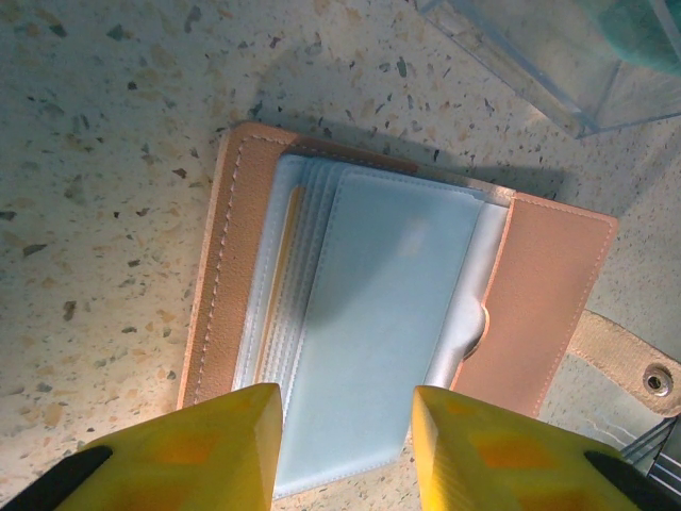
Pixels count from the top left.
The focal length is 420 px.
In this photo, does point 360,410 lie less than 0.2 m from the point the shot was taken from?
yep
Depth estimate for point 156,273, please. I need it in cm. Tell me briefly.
Relative to the camera, point 156,273 sits at a depth of 9.1 cm.
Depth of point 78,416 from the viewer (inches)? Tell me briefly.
Looking through the camera, point 78,416 is about 3.6 in away.
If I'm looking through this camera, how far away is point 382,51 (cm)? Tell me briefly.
The estimated depth of point 382,51 from the camera is 10.4 cm.
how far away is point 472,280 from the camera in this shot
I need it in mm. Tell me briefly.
From where the picture was taken, point 472,280 is about 144 mm away.
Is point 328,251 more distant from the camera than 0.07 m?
yep
